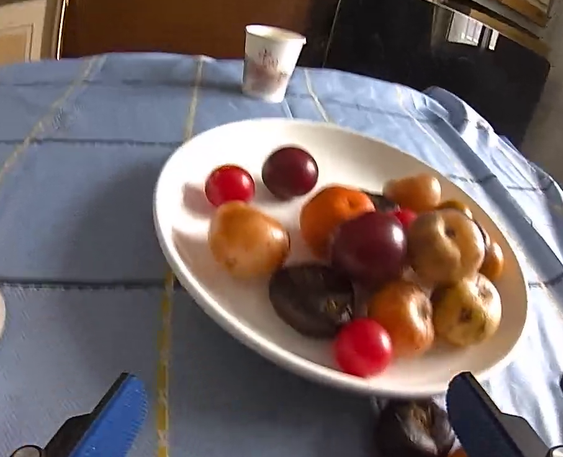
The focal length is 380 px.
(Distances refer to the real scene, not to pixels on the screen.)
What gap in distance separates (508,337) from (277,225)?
14.9cm

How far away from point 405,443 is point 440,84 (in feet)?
4.506

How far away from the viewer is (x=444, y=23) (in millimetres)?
1106

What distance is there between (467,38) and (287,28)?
642 millimetres

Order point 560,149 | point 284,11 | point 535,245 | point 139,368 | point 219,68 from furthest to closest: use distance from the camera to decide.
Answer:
point 560,149 > point 284,11 > point 219,68 > point 535,245 > point 139,368

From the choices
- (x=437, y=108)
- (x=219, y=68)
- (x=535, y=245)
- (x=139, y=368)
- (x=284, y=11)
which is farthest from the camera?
(x=284, y=11)

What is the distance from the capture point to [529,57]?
1.196 meters

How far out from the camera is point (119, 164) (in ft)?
0.947

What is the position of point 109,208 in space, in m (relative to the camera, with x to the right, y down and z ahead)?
(-0.119, -0.017, 0.246)

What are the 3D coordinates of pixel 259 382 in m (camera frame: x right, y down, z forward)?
(-0.011, 0.073, 0.172)

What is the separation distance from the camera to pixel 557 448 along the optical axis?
0.059 m

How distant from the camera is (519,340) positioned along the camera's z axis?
179 mm

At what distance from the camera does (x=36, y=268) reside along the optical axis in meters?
0.194

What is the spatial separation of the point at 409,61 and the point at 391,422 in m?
1.290

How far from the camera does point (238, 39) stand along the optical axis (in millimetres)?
1135

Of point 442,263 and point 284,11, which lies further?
point 284,11

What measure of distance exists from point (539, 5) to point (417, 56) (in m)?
0.703

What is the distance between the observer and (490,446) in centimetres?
7.3

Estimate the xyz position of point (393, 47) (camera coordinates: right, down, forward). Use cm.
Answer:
(36.6, -61.8, 114.4)

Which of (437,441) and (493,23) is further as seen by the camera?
(493,23)

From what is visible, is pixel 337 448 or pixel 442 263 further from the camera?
pixel 442 263

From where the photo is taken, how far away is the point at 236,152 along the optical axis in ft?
0.952

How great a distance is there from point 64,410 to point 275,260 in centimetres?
12.8
